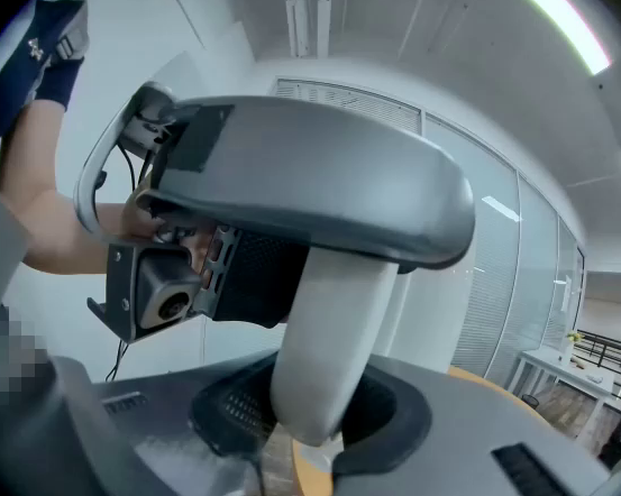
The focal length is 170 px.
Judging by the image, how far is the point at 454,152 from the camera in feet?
2.958

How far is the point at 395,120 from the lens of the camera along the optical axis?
93.9 cm

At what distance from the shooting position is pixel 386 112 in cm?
94.5

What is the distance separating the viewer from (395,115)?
3.088 ft

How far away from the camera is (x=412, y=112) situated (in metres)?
0.935
